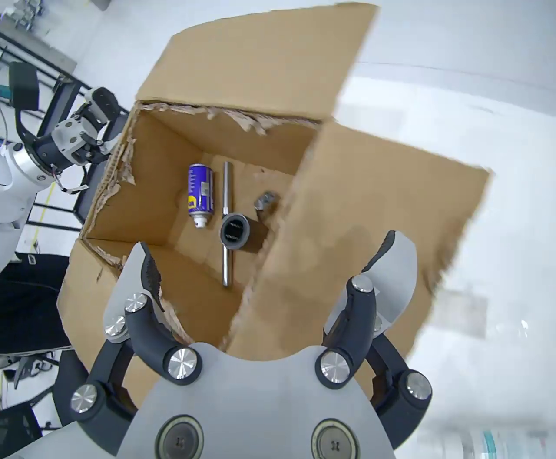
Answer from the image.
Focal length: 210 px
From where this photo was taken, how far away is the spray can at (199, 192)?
0.369 meters

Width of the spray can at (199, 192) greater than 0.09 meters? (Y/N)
N

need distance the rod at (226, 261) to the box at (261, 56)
0.288 meters

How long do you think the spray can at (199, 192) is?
0.116 meters

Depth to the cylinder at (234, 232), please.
0.309 meters

